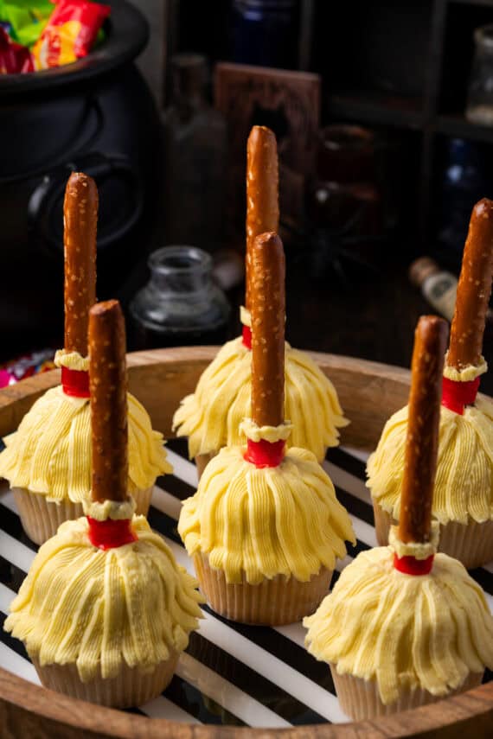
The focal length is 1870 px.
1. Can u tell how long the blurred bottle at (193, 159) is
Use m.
0.150
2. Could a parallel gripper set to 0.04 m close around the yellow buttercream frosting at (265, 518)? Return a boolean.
False
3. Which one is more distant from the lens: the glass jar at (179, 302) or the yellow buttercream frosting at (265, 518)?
glass jar
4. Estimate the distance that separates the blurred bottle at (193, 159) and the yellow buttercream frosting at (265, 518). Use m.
0.719
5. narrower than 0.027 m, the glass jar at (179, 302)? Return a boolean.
False
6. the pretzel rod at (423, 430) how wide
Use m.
0.011
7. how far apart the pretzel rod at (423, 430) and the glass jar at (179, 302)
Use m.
0.541
